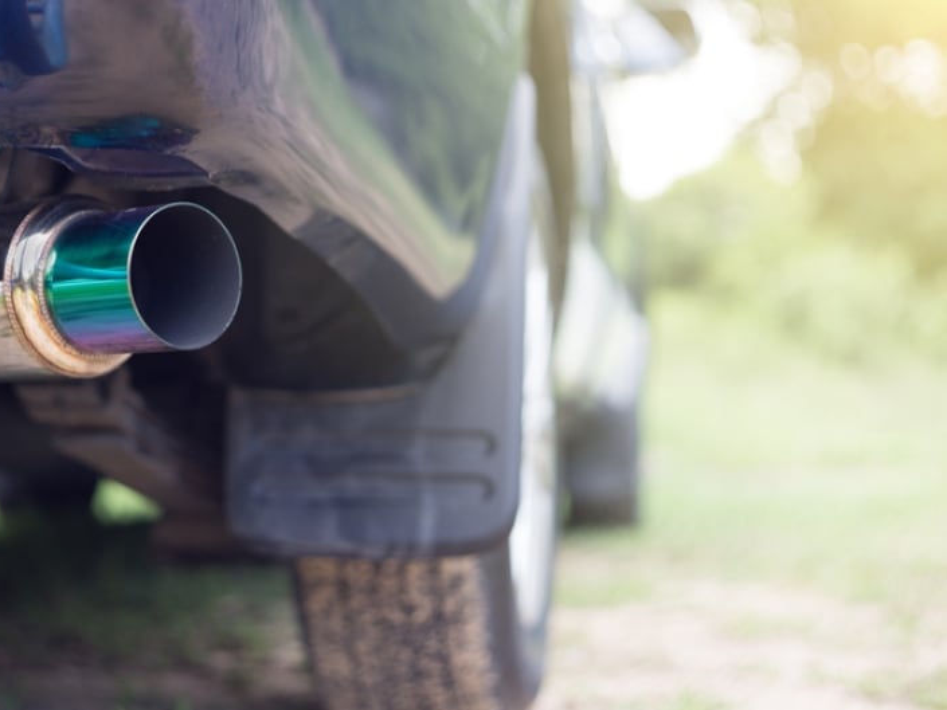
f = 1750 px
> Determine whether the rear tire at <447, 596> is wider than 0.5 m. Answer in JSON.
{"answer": false}
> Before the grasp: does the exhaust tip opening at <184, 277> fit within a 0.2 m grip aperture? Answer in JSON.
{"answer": true}
